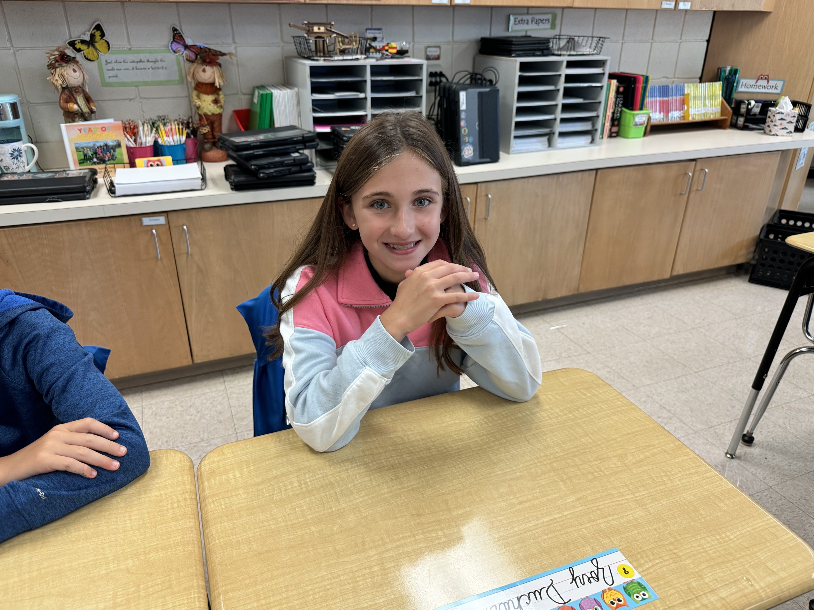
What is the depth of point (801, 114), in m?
3.363
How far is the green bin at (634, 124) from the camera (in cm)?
321.1
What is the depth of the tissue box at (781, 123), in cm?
326.8
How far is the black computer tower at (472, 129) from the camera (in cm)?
256.8
